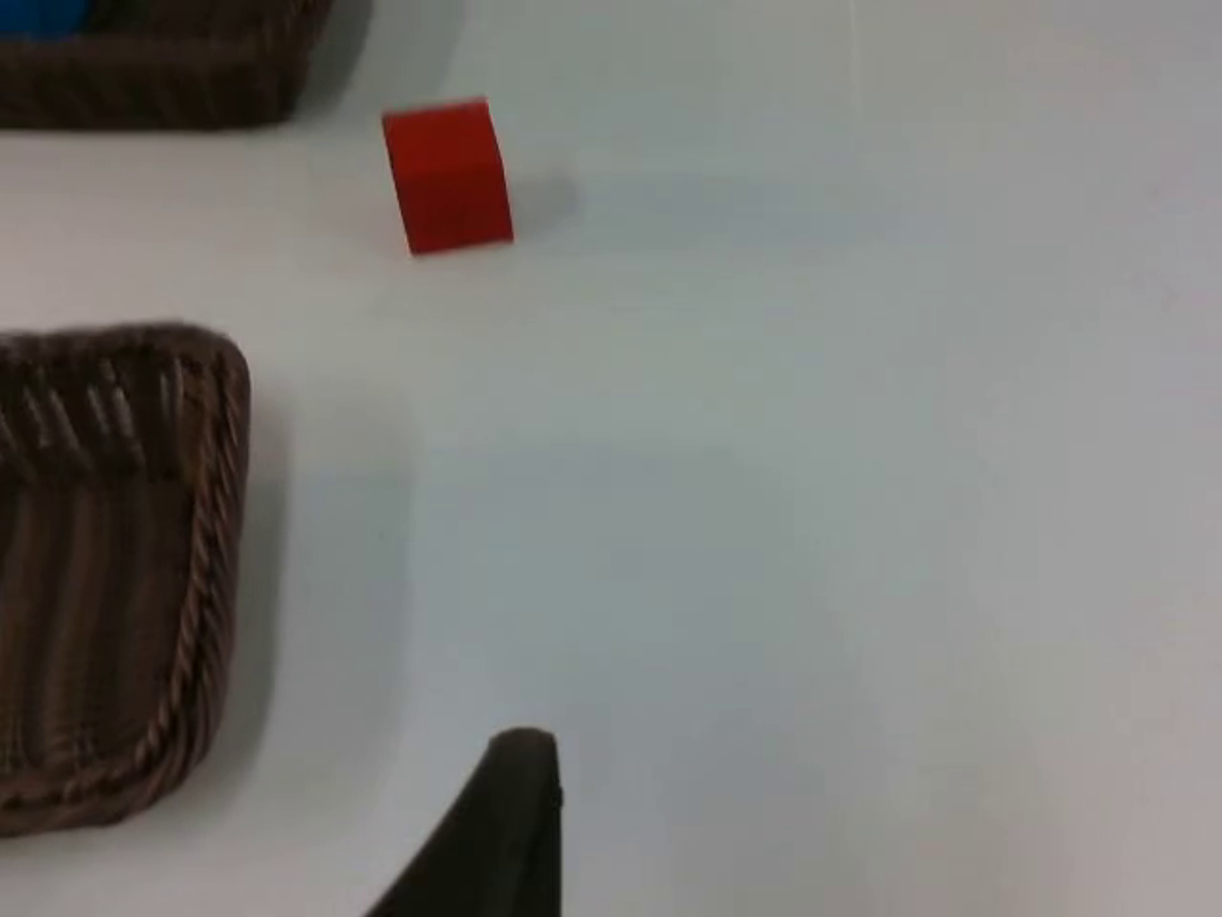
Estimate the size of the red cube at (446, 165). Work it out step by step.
Real size ≈ 6.2 cm
Opposite edges: (436, 107), (460, 247)
Size in the image = sqrt((460 - 436)^2 + (247 - 107)^2) = 142 px
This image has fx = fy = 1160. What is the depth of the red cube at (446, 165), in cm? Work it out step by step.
Distance = focal length * real size / size in the image = 1160 * 6.2 / 142 = 50.6 cm
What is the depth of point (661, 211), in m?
0.56
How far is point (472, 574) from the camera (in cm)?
44.2
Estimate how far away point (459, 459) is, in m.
0.48
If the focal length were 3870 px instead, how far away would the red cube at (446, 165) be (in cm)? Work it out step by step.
Distance = focal length * real size / size in the image = 3870 * 6.2 / 142 = 169.0 cm
